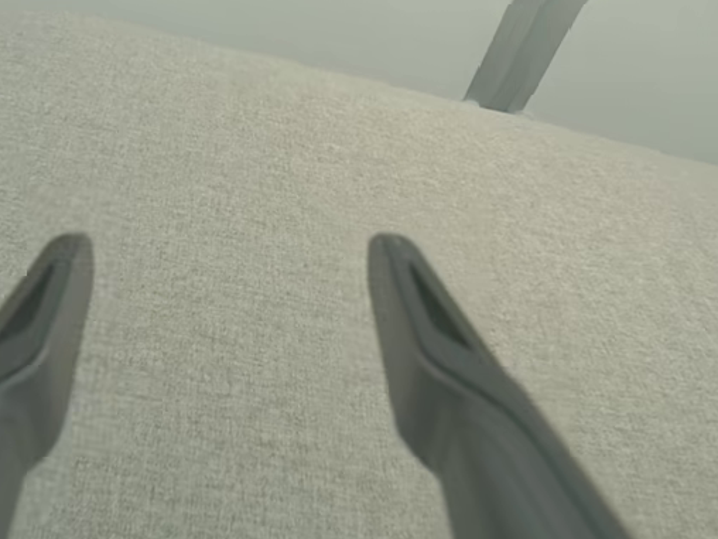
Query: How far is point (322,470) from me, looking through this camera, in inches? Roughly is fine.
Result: about 9 inches
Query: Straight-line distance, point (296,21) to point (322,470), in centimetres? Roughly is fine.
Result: about 59 centimetres
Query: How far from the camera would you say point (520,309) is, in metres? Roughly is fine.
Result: about 0.31 metres
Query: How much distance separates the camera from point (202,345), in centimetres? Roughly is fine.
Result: about 24 centimetres
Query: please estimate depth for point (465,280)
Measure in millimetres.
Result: about 310 millimetres
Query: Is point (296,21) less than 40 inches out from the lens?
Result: yes
